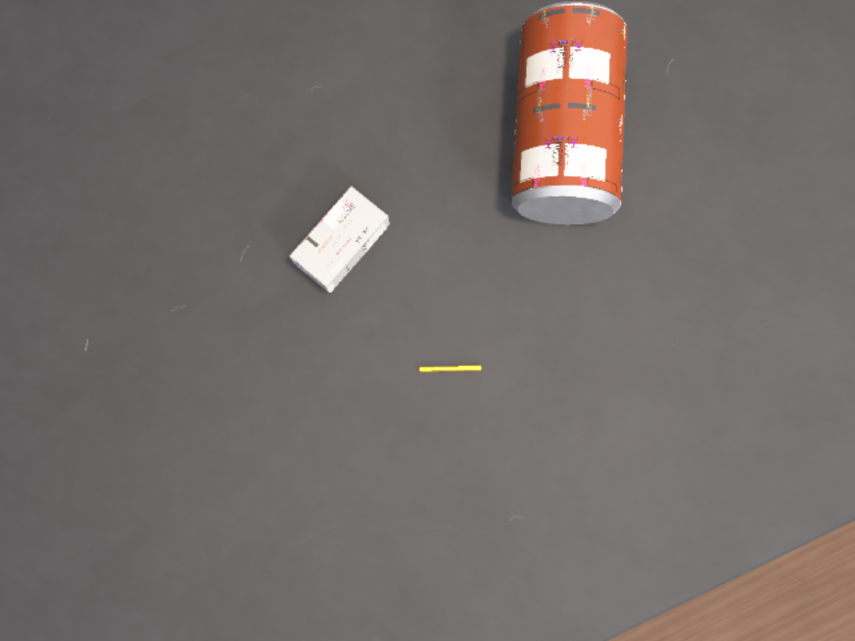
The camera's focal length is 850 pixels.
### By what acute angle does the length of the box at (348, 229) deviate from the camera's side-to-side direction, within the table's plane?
Approx. 50 degrees

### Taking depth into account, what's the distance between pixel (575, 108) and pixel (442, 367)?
Approx. 175 millimetres

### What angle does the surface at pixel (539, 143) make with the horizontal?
Approx. 39 degrees

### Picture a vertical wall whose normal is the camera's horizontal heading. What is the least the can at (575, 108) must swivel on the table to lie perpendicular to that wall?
Approx. 7 degrees

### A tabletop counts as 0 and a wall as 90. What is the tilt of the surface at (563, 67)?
Approx. 17 degrees

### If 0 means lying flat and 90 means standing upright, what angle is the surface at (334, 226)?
Approx. 0 degrees

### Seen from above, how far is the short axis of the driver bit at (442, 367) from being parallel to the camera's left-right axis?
Approx. 89 degrees

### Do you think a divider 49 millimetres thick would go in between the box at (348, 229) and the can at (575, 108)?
Yes

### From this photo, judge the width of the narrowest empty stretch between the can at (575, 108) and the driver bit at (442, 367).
Approx. 97 millimetres

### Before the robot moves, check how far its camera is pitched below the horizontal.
Approx. 80 degrees

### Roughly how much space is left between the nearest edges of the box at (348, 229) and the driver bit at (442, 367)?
Approx. 74 millimetres

